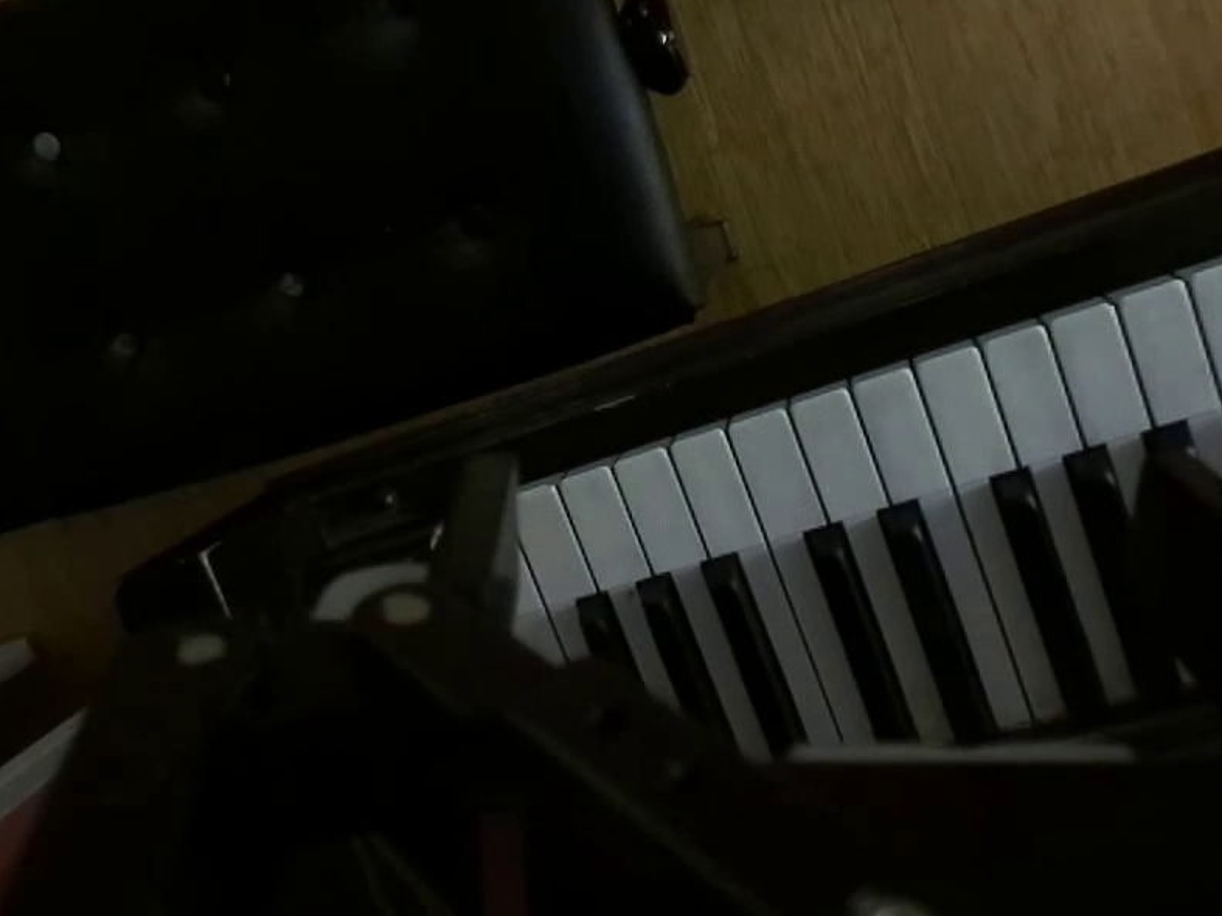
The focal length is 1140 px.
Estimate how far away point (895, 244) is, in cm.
113.4
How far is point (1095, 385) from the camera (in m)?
0.40
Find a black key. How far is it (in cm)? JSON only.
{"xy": [1067, 648], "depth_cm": 41.9}
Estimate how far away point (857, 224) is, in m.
1.14
